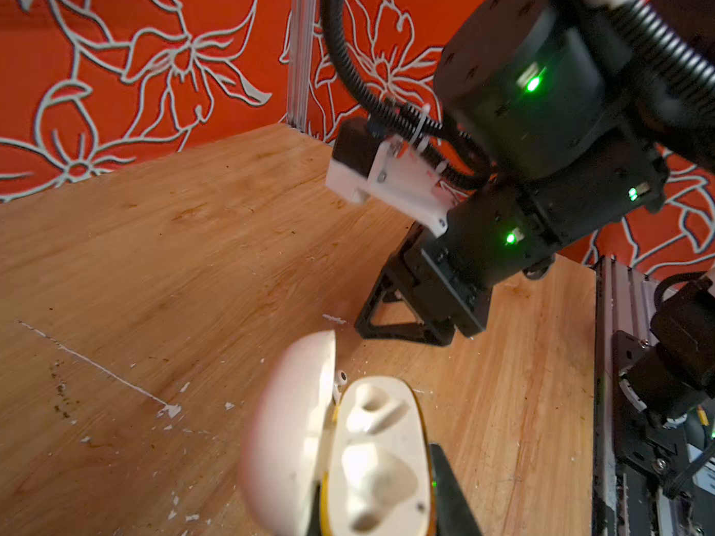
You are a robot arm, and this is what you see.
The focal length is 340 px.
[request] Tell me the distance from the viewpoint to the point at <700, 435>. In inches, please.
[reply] About 14.1 inches
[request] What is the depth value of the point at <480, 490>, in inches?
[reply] About 11.3 inches
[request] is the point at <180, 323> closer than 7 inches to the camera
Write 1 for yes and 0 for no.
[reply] 0
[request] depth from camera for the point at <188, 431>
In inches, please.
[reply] About 11.2 inches
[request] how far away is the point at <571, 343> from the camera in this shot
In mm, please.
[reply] About 437 millimetres
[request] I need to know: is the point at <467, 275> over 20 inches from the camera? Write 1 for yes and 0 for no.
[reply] 0
